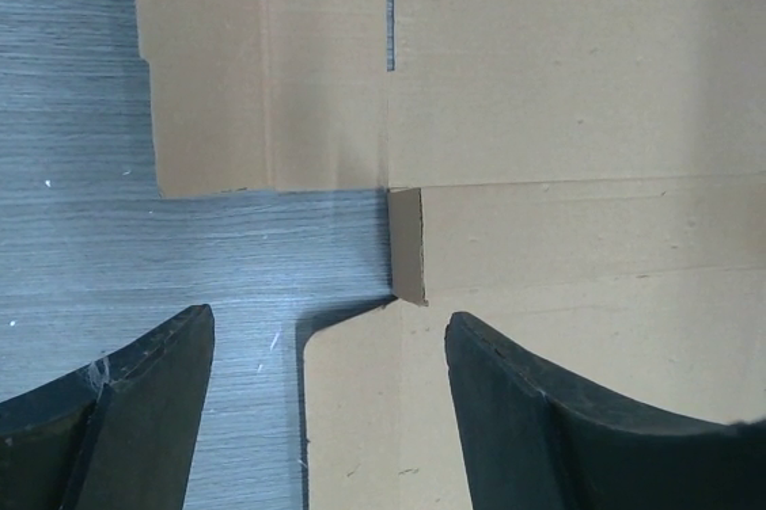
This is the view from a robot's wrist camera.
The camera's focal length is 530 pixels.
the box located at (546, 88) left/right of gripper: Right.
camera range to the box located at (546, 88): 29.1 centimetres.
